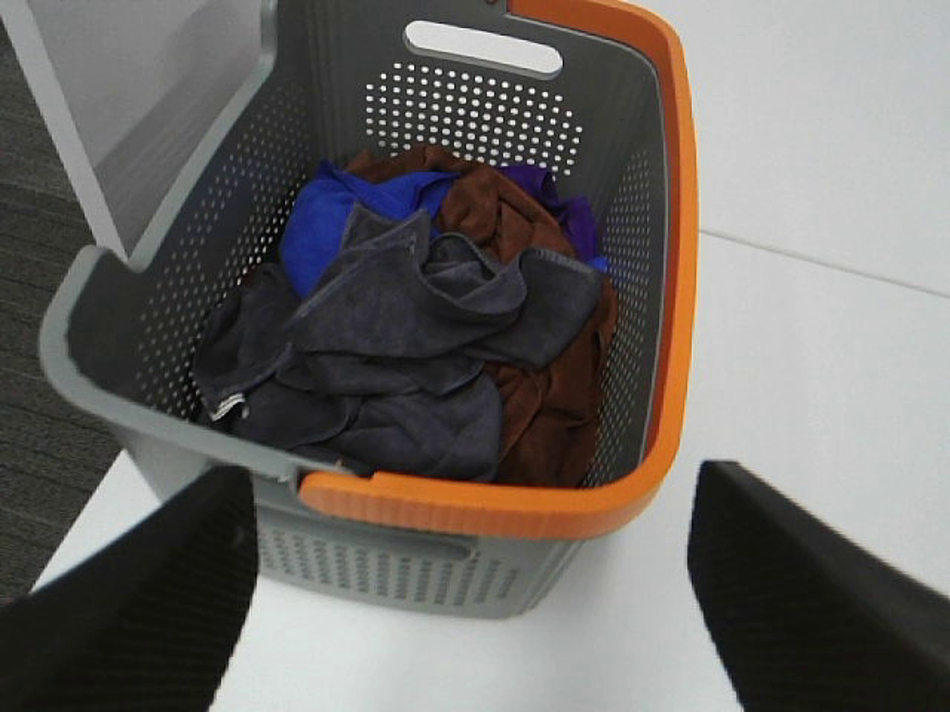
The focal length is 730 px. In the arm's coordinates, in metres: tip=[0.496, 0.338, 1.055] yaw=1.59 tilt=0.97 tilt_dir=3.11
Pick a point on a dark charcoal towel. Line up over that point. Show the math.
Dark charcoal towel: pixel (400, 349)
Spot straight below the gripper: below the picture
Error right in the picture ≈ -0.017 m
Error up in the picture ≈ 0.184 m
Picture right, in the arm's axes = (cos(yaw), sin(yaw)) = (cos(1.59), sin(1.59)) = (-0.019, 1.000)
Picture up, in the arm's axes = (-sin(yaw), cos(yaw)) = (-1.000, -0.019)
Move = error right × picture right + error up × picture up = -0.017 × (-0.019, 1.000) + 0.184 × (-1.000, -0.019) = (-0.184, -0.020) m
Goal = tip + move = (0.496, 0.338) + (-0.184, -0.020) = (0.312, 0.318) m
Length of the move = √((-0.184)² + (-0.020)²) = 0.185 m
Lined up before moving (within 0.02 m)? 0.185 ≥ 0.02, so no
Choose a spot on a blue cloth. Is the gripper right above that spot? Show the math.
Blue cloth: pixel (334, 217)
Spot straight below the gripper: below the picture
Error right in the picture ≈ -0.069 m
Error up in the picture ≈ 0.305 m
Picture right, in the arm's axes = (cos(yaw), sin(yaw)) = (cos(1.59), sin(1.59)) = (-0.019, 1.000)
Picture up, in the arm's axes = (-sin(yaw), cos(yaw)) = (-1.000, -0.019)
Move = error right × picture right + error up × picture up = -0.069 × (-0.019, 1.000) + 0.305 × (-1.000, -0.019) = (-0.304, -0.075) m
Goal = tip + move = (0.496, 0.338) + (-0.304, -0.075) = (0.192, 0.263) m
Length of the move = √((-0.304)² + (-0.075)²) = 0.313 m
Lined up (within 0.02 m)? 0.313 ≥ 0.02, so no
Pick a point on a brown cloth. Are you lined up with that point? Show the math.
Brown cloth: pixel (511, 223)
Spot straight below the gripper: below the picture
Error right in the picture ≈ 0.056 m
Error up in the picture ≈ 0.319 m
Picture right, in the arm's axes = (cos(yaw), sin(yaw)) = (cos(1.59), sin(1.59)) = (-0.019, 1.000)
Picture up, in the arm's axes = (-sin(yaw), cos(yaw)) = (-1.000, -0.019)
Move = error right × picture right + error up × picture up = 0.056 × (-0.019, 1.000) + 0.319 × (-1.000, -0.019) = (-0.320, 0.050) m
Goal = tip + move = (0.496, 0.338) + (-0.320, 0.050) = (0.176, 0.388) m
Length of the move = √((-0.320)² + 0.050²) = 0.324 m
Lined up (within 0.02 m)? 0.324 ≥ 0.02, so no
